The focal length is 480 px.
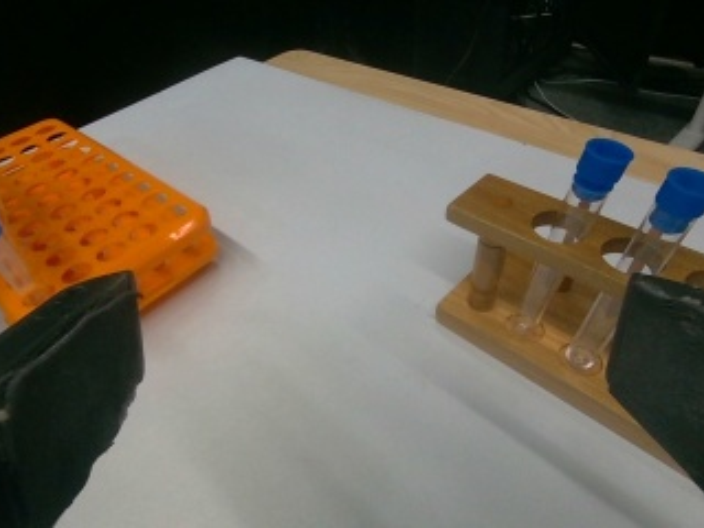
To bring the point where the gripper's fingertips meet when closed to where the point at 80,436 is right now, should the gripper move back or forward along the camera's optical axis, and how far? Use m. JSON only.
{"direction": "back", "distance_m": 0.048}

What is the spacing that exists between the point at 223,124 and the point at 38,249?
249 mm

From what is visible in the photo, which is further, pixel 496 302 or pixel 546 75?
pixel 546 75

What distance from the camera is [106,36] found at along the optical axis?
3.415ft

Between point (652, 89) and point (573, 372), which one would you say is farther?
point (652, 89)

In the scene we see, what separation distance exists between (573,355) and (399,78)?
436mm

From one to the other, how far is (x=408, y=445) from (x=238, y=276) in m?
0.160

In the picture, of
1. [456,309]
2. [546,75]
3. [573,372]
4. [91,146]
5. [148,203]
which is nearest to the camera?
[573,372]

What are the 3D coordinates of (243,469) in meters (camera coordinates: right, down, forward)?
(-0.052, 0.099, 0.226)

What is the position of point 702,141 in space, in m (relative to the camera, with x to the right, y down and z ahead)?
(1.046, -0.366, 1.481)

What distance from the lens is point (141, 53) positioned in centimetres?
113.4

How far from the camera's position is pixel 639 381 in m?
0.080

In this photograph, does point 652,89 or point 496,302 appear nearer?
point 496,302

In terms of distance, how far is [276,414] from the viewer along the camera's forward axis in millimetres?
246

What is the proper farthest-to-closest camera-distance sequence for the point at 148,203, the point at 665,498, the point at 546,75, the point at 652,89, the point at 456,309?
the point at 546,75 → the point at 652,89 → the point at 148,203 → the point at 456,309 → the point at 665,498

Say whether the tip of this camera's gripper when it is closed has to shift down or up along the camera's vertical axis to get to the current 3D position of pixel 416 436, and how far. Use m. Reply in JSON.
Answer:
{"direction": "down", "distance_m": 0.077}

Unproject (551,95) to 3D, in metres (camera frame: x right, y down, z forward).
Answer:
(0.734, -0.624, 1.807)

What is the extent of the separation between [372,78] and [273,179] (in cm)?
25.3

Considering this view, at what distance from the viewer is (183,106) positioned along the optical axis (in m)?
0.525

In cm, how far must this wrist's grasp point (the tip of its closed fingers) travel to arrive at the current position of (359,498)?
14.1

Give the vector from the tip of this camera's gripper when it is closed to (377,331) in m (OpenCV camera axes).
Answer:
(0.012, 0.033, 0.168)

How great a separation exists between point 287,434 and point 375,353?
0.066m

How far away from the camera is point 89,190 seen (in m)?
0.325

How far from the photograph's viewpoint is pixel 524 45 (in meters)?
1.723

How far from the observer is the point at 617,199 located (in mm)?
354

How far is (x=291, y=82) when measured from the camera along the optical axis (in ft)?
1.799

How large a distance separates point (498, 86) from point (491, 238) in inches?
63.55
